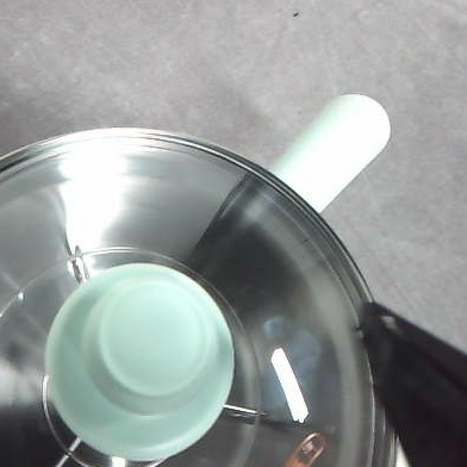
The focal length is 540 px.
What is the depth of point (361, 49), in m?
0.414
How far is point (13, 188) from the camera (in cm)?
17.5
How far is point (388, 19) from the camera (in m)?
0.431
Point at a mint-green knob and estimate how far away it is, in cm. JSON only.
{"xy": [139, 359], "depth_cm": 11.9}
